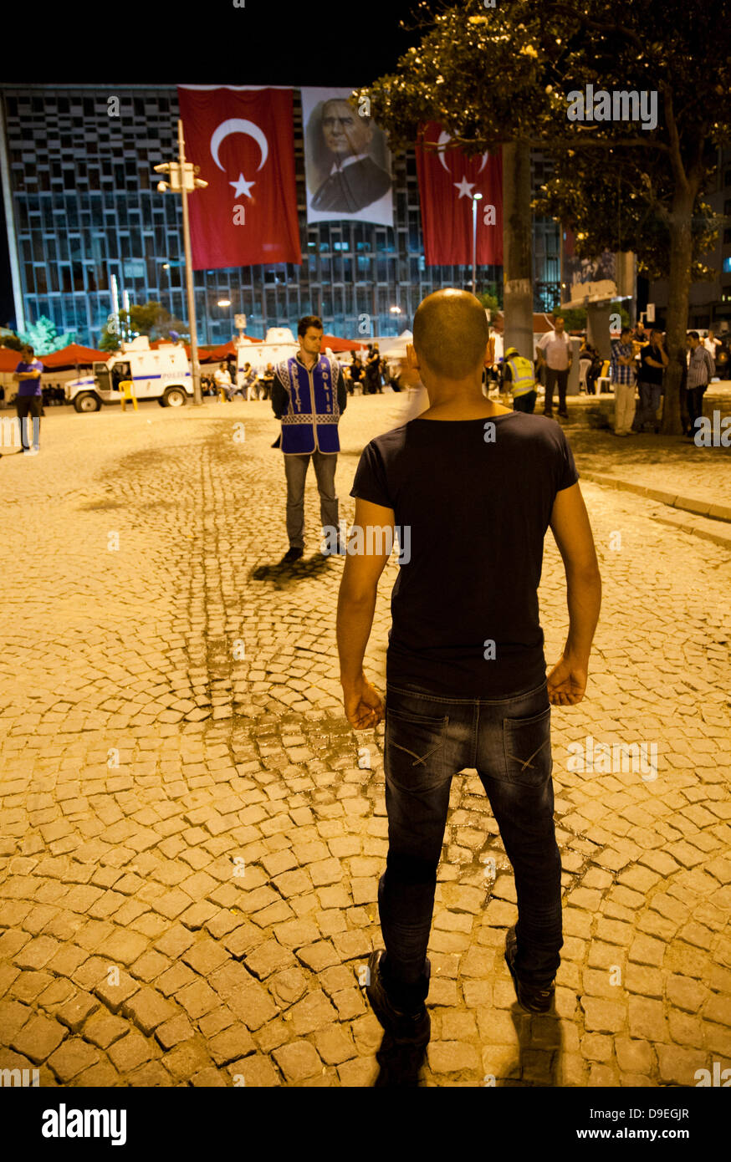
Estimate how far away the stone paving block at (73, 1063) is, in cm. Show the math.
Edges: (54, 1074), (94, 1047)
Actual span ≈ 12.9 cm
Span in pixels = sqrt((94 - 54)^2 + (1074 - 1047)^2) = 48 px
Focal length ≈ 830 px
Distance from the camera = focal length * actual span / span in pixels = 830 * 12.9 / 48 = 223.1 cm
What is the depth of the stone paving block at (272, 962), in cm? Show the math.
Edges: (249, 970), (289, 950)
Actual span ≈ 13.7 cm
Span in pixels = sqrt((289 - 249)^2 + (970 - 950)^2) = 45 px
Distance from the camera = focal length * actual span / span in pixels = 830 * 13.7 / 45 = 252.7 cm
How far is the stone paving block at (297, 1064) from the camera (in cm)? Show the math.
Edges: (280, 1068), (316, 1051)
Actual span ≈ 10.6 cm
Span in pixels = sqrt((316 - 280)^2 + (1068 - 1051)^2) = 40 px
Distance from the camera = focal length * actual span / span in pixels = 830 * 10.6 / 40 = 219.9 cm
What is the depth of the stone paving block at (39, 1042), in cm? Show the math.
Edges: (56, 1020), (24, 1056)
Actual span ≈ 13.3 cm
Span in pixels = sqrt((56 - 24)^2 + (1056 - 1020)^2) = 48 px
Distance from the camera = focal length * actual span / span in pixels = 830 * 13.3 / 48 = 230.0 cm
